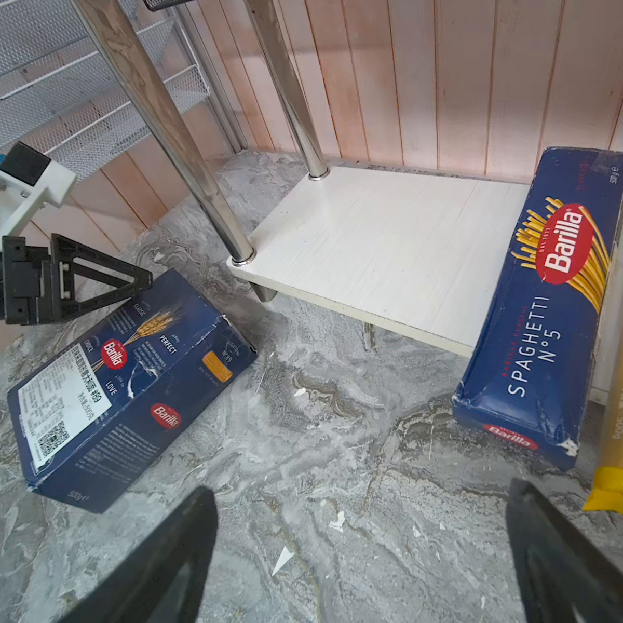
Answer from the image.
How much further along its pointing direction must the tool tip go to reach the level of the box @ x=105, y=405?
17.6 cm.
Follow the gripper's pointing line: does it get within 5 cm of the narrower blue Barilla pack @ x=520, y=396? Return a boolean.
False
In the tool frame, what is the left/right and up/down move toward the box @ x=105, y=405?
Left: 22.8 cm, down: 12.3 cm.
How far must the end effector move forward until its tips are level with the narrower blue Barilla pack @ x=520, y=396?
9.4 cm.
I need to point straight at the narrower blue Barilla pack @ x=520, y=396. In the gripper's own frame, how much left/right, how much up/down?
Right: 9.0 cm, down: 4.3 cm.
